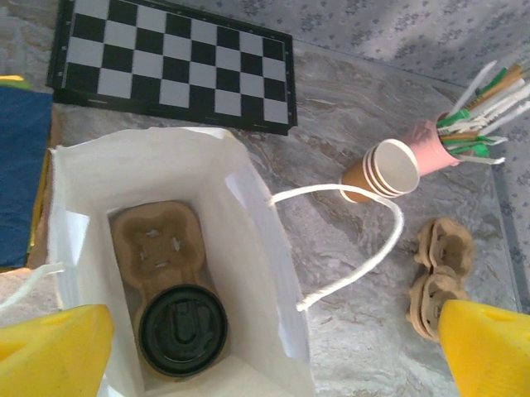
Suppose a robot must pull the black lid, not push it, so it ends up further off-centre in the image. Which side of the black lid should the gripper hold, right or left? left
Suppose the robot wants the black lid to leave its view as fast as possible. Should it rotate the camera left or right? right
